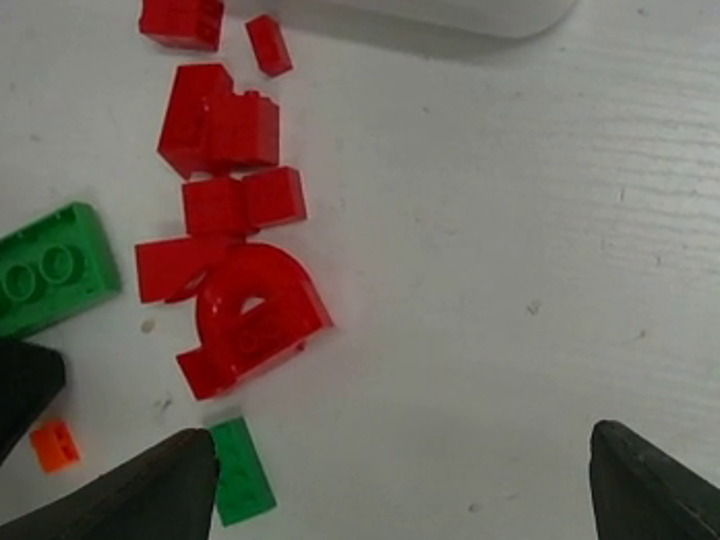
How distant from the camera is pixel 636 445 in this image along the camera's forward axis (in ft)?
0.401

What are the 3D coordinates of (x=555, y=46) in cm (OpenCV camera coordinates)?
(5.7, -6.5, 24.1)

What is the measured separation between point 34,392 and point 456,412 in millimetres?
133

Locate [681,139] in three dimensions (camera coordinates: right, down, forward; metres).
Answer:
(0.091, -0.037, 0.228)

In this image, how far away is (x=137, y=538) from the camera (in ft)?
0.360

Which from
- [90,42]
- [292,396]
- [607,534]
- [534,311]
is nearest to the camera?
[607,534]

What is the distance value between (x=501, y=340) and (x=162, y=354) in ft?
0.376

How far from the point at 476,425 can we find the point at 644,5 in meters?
0.131

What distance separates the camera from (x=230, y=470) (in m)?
0.259

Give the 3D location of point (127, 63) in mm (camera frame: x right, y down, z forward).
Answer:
(-77, -69, 287)

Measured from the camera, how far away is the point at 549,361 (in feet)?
0.780

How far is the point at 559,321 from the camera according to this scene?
237 millimetres

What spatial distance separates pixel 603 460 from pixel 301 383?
14.2cm

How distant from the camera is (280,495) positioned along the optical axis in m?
0.264

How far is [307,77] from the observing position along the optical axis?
26.6 centimetres

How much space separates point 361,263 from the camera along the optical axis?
258 millimetres

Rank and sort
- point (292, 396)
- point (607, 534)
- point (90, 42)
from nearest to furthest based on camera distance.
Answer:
point (607, 534) → point (292, 396) → point (90, 42)

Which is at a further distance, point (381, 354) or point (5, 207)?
point (5, 207)

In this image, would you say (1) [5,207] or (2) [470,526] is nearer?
(2) [470,526]

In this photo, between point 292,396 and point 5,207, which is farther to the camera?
point 5,207

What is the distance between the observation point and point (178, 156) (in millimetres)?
261

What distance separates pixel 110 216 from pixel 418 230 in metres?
0.108

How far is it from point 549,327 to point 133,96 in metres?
0.158
